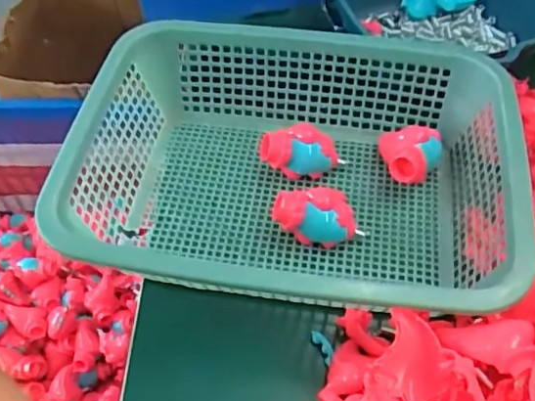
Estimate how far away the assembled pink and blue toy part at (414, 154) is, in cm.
50.9
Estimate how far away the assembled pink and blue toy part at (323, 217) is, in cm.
47.3
